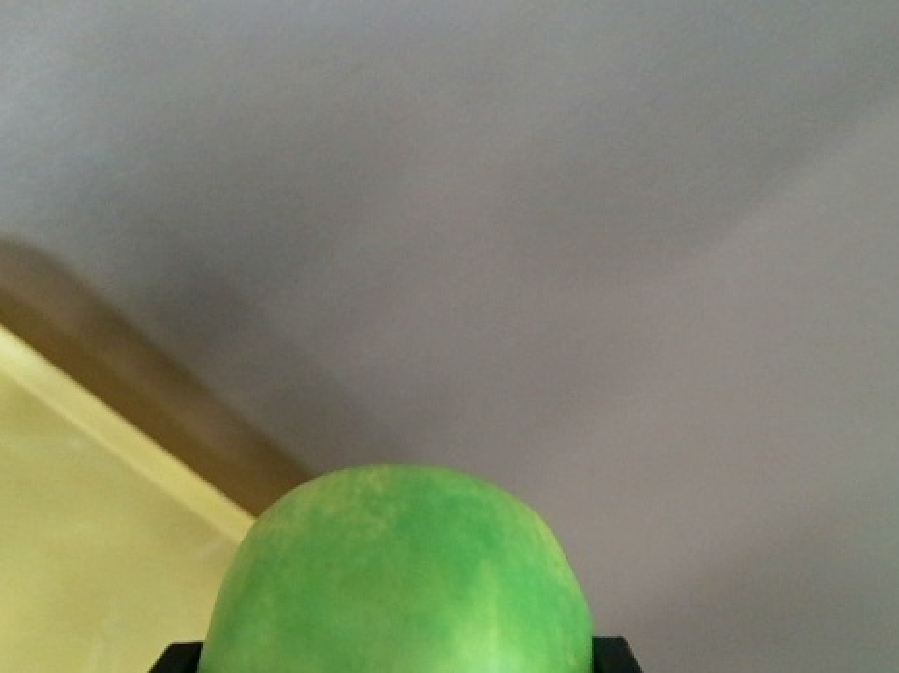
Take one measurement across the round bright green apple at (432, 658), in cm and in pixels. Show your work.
True span ~ 7.2 cm
Edge pixels: (202, 658), (590, 658)
Apparent span = 590 - 202 = 388 px
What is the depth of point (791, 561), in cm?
41.1
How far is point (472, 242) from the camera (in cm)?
28.8
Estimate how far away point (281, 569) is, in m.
0.134
